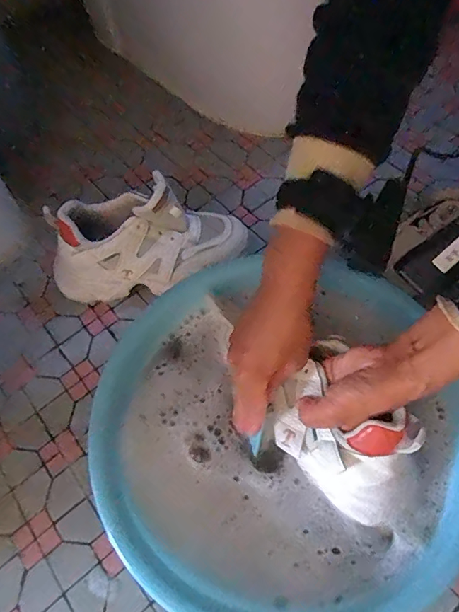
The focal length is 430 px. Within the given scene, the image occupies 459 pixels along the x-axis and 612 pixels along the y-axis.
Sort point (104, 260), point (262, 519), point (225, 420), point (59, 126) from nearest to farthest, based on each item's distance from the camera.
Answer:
point (262, 519)
point (225, 420)
point (104, 260)
point (59, 126)

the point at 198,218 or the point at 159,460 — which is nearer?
the point at 159,460

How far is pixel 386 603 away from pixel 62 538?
0.317m

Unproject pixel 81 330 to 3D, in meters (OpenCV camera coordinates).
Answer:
(-0.196, 0.033, 0.577)

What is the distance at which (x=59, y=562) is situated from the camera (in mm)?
435

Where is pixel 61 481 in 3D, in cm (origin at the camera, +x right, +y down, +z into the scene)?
(-18.6, 19.4, 47.9)

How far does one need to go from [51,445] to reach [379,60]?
49.6cm

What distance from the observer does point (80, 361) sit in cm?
55.5

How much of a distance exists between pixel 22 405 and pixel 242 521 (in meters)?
0.310

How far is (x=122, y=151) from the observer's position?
0.718 m

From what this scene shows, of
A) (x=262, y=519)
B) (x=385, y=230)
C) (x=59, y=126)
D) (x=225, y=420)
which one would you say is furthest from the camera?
(x=59, y=126)

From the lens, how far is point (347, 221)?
13.53 inches

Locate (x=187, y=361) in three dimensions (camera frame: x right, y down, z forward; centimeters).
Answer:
(-4.4, 5.9, 45.5)

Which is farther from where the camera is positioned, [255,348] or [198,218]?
[198,218]

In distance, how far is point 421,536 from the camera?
0.346 metres

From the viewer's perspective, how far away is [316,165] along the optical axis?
339mm

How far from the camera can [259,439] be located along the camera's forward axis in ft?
1.318

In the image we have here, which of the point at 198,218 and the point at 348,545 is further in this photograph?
the point at 198,218

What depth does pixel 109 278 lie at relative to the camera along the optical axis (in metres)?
0.550

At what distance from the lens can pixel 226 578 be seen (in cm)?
34.7

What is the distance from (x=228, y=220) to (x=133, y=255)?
13.0 cm

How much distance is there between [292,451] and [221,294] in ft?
0.582

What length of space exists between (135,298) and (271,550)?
1.171 ft
